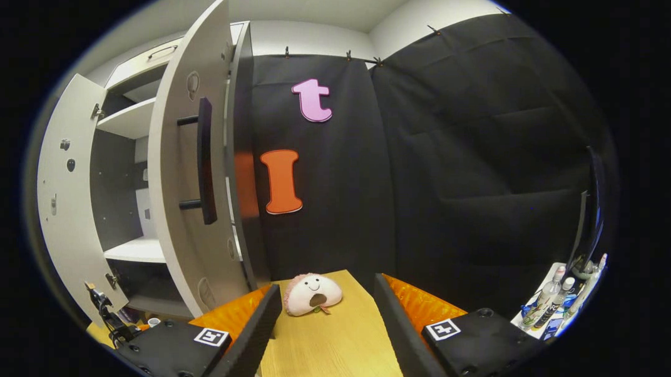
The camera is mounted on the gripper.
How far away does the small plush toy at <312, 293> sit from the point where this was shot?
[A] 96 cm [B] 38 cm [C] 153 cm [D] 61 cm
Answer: D
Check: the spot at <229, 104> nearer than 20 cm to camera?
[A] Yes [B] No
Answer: B
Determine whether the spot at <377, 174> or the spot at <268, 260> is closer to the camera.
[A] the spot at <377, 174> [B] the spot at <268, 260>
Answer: B
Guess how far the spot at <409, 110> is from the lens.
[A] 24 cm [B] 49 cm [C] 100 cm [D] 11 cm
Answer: C
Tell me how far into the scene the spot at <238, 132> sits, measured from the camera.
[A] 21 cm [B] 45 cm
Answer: B
